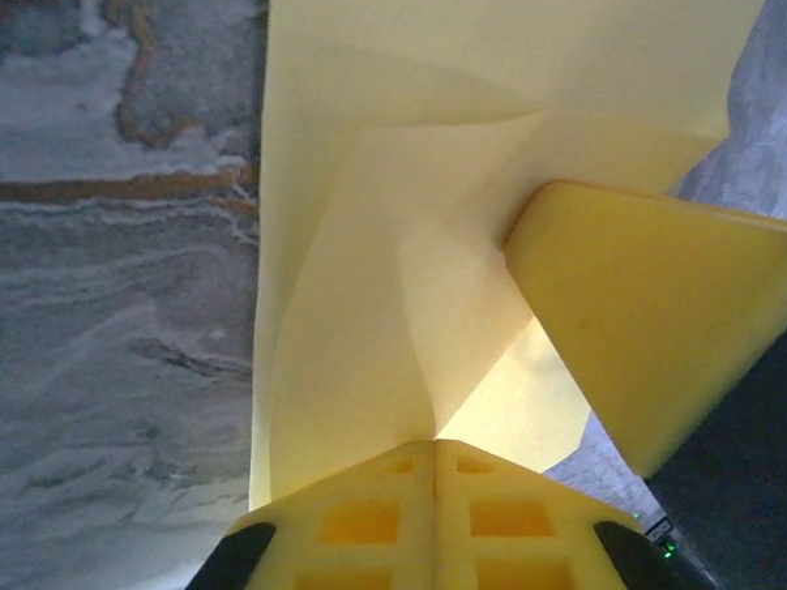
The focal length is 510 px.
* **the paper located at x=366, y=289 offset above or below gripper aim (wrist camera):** up 4 cm
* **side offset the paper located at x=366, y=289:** left 1 cm
